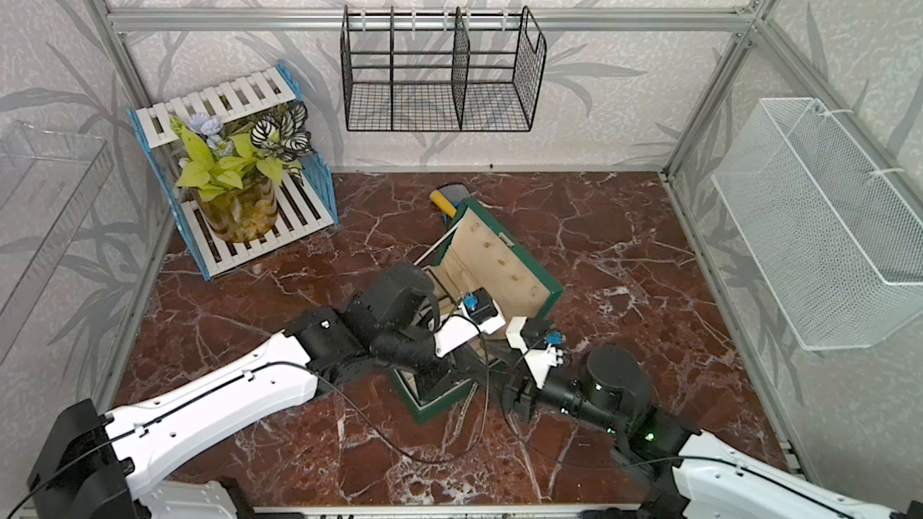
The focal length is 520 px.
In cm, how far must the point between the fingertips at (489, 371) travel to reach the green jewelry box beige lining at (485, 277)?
23.2
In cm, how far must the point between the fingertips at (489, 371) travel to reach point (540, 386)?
6.7
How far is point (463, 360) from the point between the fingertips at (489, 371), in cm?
8.8
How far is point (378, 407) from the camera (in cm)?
87.8
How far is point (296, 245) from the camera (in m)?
1.098
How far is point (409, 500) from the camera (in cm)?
78.9
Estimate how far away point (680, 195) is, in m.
1.244
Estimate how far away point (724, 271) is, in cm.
109.6
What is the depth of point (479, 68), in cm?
107.2
